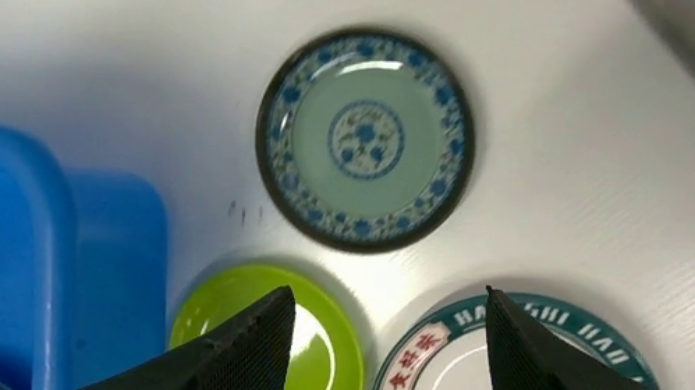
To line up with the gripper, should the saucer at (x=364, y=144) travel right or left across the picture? right
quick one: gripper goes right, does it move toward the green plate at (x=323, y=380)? no
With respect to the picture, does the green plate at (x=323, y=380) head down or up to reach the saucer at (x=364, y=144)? up
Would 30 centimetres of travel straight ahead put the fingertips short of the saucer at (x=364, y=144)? no
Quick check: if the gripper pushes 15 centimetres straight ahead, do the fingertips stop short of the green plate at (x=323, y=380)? no
